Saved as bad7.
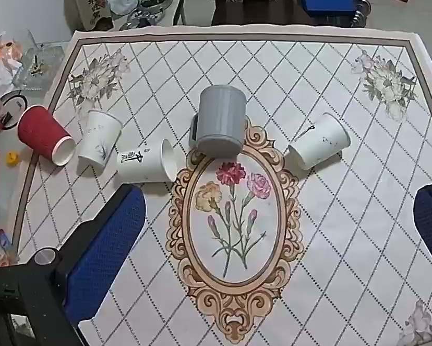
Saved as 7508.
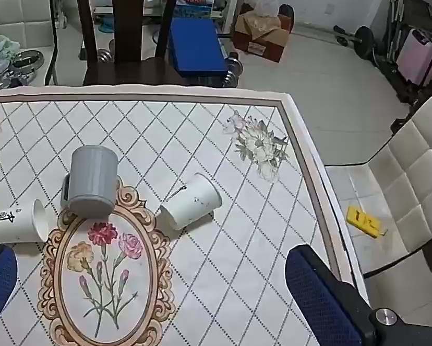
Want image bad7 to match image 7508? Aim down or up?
up

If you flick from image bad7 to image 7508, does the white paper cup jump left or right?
left

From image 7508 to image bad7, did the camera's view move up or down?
down

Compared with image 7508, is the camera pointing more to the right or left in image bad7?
left

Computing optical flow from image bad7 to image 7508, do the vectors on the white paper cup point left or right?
left

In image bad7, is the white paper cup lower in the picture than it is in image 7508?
no

